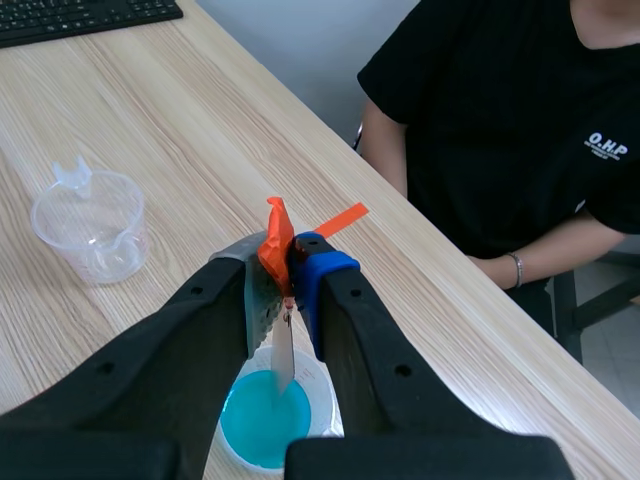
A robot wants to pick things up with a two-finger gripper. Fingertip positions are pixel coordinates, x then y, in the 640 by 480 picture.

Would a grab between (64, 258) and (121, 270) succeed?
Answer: No

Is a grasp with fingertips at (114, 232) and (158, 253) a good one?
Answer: Yes

